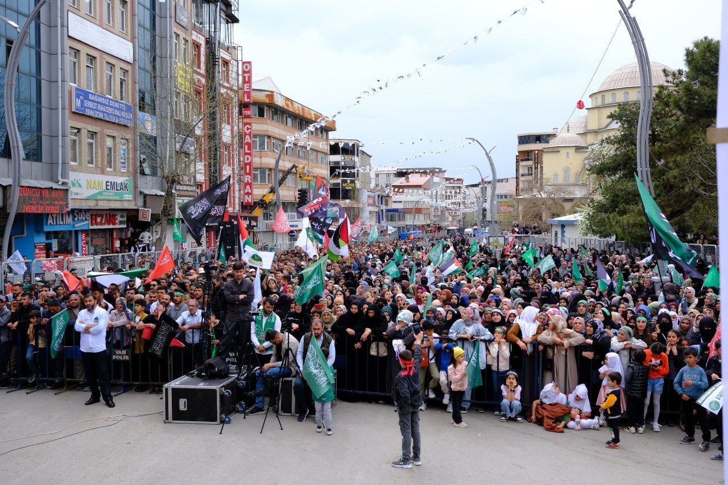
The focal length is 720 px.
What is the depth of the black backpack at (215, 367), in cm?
969.5
